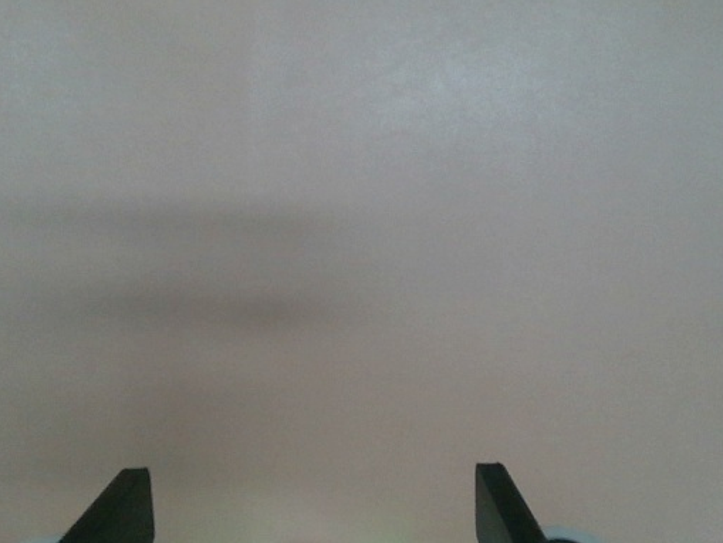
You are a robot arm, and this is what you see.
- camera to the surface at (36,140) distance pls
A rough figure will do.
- 586 mm.
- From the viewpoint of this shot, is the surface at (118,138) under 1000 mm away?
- Yes.
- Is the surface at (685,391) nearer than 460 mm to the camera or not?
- No.
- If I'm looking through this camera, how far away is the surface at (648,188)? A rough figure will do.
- 604 mm.
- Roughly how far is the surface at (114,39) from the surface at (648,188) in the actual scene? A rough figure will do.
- 593 mm.
